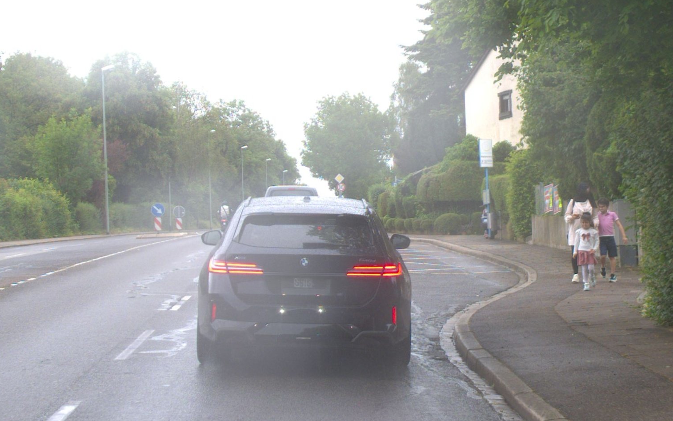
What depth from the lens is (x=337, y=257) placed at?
12399mm

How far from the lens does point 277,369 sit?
1231 centimetres

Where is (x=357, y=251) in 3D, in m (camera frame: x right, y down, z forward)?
(0.17, 0.33, 12.36)

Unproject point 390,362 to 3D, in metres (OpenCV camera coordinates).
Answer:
(0.44, 1.24, 12.59)

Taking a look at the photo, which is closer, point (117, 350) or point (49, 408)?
point (49, 408)

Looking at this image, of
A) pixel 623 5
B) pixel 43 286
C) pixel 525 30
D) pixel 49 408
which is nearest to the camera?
pixel 49 408

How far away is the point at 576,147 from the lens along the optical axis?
3325 cm

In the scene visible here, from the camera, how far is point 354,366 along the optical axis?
40.2 ft

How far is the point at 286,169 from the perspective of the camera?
1226 centimetres

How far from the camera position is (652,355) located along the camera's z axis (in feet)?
44.2

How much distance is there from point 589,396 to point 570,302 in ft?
29.8

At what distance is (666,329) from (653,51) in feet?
9.04

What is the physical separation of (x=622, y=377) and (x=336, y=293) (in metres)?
2.37

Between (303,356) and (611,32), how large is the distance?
573 centimetres

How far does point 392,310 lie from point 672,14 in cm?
499

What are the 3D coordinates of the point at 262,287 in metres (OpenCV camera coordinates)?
(-0.60, 0.62, 12.30)

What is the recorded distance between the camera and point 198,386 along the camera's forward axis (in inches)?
484

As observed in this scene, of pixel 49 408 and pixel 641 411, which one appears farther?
pixel 49 408

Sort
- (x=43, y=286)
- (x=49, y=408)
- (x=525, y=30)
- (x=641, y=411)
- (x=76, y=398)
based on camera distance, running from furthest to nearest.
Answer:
(x=43, y=286), (x=525, y=30), (x=76, y=398), (x=49, y=408), (x=641, y=411)

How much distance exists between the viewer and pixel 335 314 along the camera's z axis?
40.4ft

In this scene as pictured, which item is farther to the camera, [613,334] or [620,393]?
[613,334]

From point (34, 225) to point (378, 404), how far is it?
6184cm

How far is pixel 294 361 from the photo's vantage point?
12.3 m
